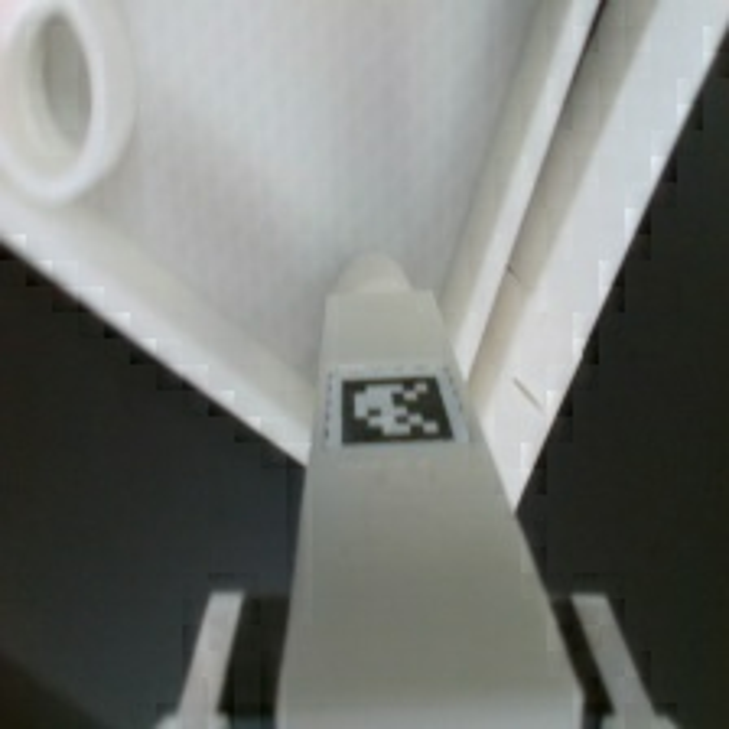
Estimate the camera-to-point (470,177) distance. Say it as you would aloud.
Eighteen centimetres
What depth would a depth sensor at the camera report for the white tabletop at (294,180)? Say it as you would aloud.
Seventeen centimetres
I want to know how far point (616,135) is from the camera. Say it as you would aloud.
Sixteen centimetres
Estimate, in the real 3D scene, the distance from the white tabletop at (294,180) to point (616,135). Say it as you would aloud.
Ten centimetres
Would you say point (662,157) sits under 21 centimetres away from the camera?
Yep
